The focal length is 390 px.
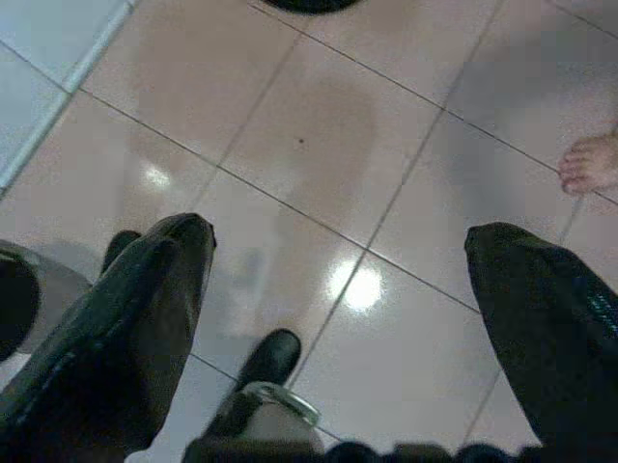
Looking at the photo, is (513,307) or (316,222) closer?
(513,307)

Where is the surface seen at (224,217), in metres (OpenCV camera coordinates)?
(-0.141, -0.018, 0.650)

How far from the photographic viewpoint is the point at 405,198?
668mm

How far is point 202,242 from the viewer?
92 mm

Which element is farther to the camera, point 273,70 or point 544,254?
point 273,70

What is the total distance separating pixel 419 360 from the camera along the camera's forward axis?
0.635 metres

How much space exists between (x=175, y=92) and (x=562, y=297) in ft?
2.317

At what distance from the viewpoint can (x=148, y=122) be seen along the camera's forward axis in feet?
2.173

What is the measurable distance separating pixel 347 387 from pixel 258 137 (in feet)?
1.425

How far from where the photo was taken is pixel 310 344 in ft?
2.073

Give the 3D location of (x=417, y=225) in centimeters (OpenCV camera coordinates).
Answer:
(18.1, -0.5, 66.4)

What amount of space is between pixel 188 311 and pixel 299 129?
0.617m

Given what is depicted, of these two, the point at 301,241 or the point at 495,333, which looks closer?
the point at 495,333

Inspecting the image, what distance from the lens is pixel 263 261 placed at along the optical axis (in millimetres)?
645

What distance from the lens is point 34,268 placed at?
36.9cm

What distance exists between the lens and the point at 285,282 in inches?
25.33

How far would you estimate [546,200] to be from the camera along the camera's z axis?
0.684 m

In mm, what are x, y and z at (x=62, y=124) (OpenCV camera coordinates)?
(-418, -175, 661)

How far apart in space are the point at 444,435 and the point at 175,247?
0.677 meters

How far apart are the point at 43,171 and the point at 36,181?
0.021m

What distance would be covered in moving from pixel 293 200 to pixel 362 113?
19.5cm
